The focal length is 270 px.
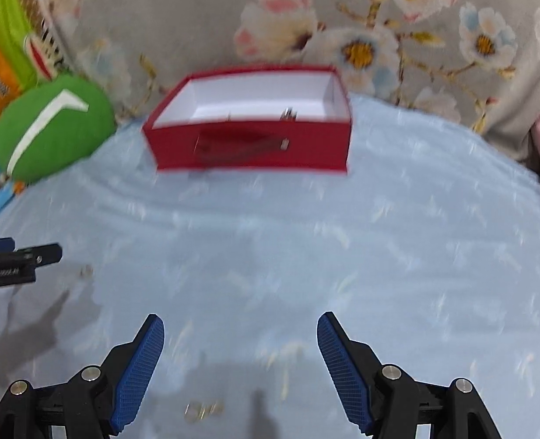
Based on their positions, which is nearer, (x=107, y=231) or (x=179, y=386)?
(x=179, y=386)

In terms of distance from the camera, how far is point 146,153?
48.9cm

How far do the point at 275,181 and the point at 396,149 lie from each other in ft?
0.813

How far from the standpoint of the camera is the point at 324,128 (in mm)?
360

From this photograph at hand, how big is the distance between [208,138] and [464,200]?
419 millimetres

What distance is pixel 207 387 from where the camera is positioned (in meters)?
0.173

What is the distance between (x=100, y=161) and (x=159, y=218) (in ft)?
1.040

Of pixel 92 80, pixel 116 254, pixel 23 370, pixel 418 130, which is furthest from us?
pixel 92 80

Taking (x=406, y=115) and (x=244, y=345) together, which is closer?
(x=244, y=345)

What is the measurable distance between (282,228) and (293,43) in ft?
1.371

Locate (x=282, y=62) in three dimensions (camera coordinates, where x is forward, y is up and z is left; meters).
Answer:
(0.521, 0.341, -0.036)

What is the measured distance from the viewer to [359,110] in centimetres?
52.5

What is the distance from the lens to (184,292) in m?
0.244

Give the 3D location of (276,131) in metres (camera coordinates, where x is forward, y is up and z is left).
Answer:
(0.373, 0.126, -0.011)

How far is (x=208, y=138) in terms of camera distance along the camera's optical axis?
0.393m

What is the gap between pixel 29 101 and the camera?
45.2cm

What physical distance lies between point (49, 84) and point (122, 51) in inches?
10.01

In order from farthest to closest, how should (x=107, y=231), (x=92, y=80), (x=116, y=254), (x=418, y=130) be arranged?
(x=92, y=80), (x=418, y=130), (x=107, y=231), (x=116, y=254)

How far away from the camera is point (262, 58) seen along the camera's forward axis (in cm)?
51.8

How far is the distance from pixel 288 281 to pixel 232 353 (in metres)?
0.087

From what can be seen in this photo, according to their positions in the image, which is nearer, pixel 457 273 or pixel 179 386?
pixel 179 386

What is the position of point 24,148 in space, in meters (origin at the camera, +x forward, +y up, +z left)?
(0.445, 0.200, 0.587)

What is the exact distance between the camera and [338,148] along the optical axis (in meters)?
0.382
